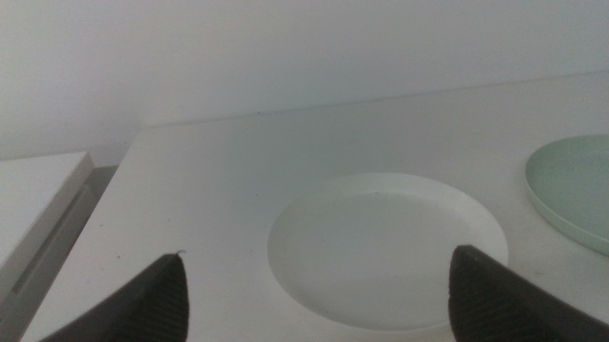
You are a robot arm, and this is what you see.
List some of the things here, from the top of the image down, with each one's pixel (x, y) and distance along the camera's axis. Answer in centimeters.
1. light green plate: [567, 179]; 40.4 cm
2. white plate: [363, 251]; 34.7 cm

